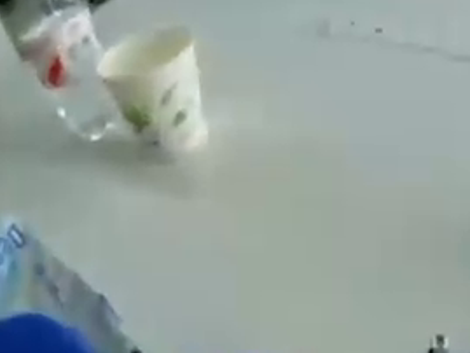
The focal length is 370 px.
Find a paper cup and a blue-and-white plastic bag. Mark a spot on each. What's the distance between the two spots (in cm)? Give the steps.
Paper cup: pixel (151, 72), depth ≈ 21.0 cm
Blue-and-white plastic bag: pixel (11, 275), depth ≈ 20.3 cm
Difference in the image plane ≈ 15.5 cm
Depth difference = 21.0 − 20.3 = 0.7 cm
Straight-line distance = √(difference in the image plane² + depth difference²) = √(15.5² + 0.7²) = 15.5 cm
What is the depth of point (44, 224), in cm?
25.5
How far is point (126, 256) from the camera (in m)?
0.222
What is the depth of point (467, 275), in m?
0.170
